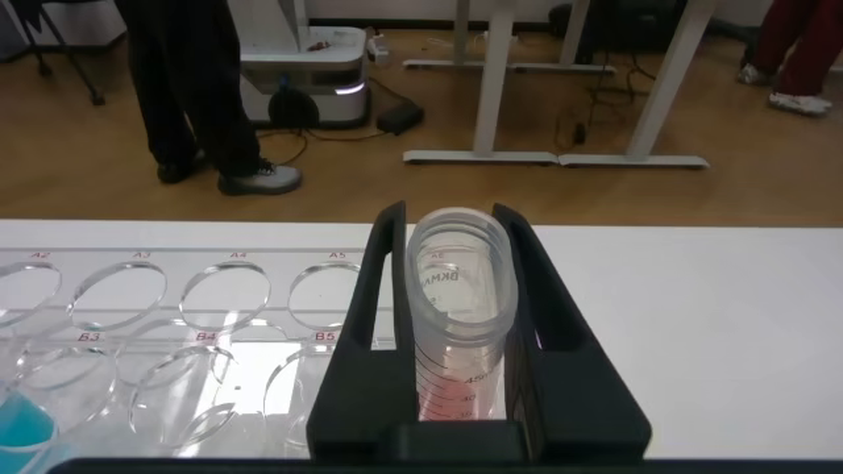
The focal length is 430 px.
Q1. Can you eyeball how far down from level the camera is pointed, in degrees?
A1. 43°

